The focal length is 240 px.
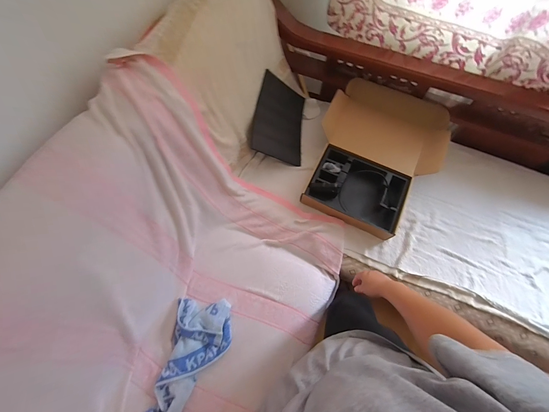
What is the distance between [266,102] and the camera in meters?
0.975

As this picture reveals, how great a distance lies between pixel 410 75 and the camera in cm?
96.6

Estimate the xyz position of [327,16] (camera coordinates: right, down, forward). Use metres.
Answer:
(0.232, -0.836, 1.050)

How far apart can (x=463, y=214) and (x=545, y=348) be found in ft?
1.617

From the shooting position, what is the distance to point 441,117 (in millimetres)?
920

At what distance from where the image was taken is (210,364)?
778 millimetres

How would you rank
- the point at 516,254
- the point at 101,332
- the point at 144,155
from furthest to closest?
the point at 516,254
the point at 101,332
the point at 144,155

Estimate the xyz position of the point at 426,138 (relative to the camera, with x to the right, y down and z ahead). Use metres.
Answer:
(0.610, -0.270, 0.953)

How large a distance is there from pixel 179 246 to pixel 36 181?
16.16 inches

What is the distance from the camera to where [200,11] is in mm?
666

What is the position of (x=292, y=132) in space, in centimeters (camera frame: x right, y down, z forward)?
(8.1, -33.2, 107.0)

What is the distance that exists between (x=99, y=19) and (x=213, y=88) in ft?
1.680

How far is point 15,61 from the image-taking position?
0.610m

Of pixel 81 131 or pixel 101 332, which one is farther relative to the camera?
pixel 101 332

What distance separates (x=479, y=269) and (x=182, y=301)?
1080 mm

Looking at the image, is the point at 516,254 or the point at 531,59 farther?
the point at 516,254

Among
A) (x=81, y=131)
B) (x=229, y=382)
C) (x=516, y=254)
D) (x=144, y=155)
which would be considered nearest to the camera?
(x=81, y=131)

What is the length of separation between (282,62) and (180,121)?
1.911 feet

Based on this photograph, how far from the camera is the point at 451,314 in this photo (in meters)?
0.380

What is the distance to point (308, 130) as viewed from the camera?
109.8 centimetres

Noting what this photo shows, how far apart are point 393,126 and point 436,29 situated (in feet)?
1.100

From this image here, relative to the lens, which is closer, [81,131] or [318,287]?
[81,131]

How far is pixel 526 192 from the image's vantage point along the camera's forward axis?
105.3 centimetres
